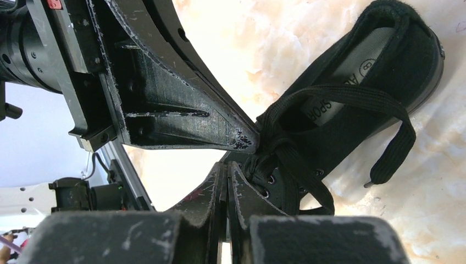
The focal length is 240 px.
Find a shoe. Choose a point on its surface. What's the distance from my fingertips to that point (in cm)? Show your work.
Where the fingertips would meet: at (226, 166), depth ≈ 14.9 cm
Shoe: at (371, 80), depth ≈ 11.6 cm
Forward = object depth − fingertip depth = 11.6 − 14.9 = -3.3 cm
Right of the fingertips ≈ 7.2 cm
Down from the fingertips ≈ -4.7 cm
Straight-line distance = √(forward² + right² + down²) = √((-3.3)² + 7.2² + (-4.7)²) = 9.2 cm
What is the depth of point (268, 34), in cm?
24.4
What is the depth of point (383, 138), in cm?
17.1
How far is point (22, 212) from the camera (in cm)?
38.2
